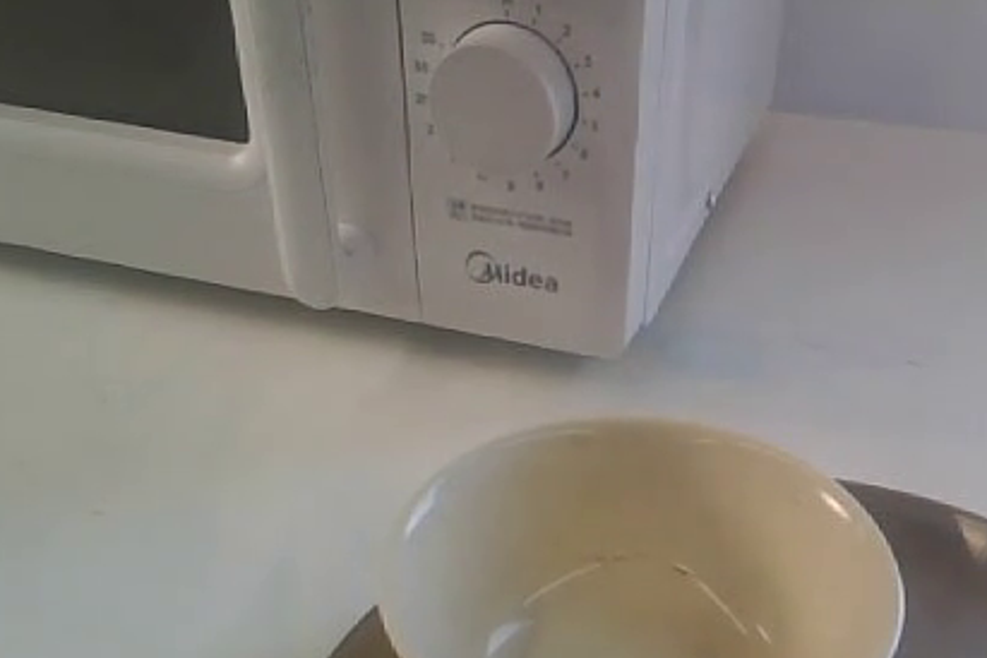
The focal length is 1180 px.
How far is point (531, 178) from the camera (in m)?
0.39
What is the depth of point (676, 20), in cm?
38.5
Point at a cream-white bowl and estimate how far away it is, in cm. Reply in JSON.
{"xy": [623, 565], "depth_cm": 34.9}
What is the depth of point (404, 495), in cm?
38.7
